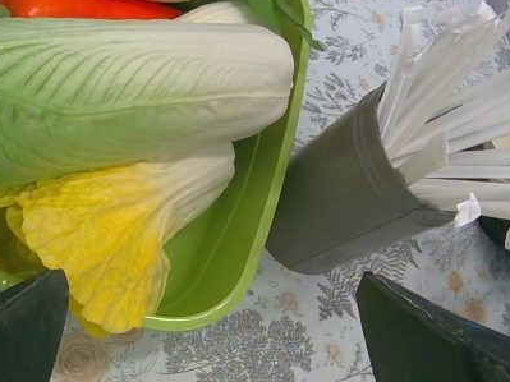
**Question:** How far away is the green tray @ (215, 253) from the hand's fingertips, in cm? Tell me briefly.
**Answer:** The distance separating the green tray @ (215, 253) from the fingertips is 22.4 cm.

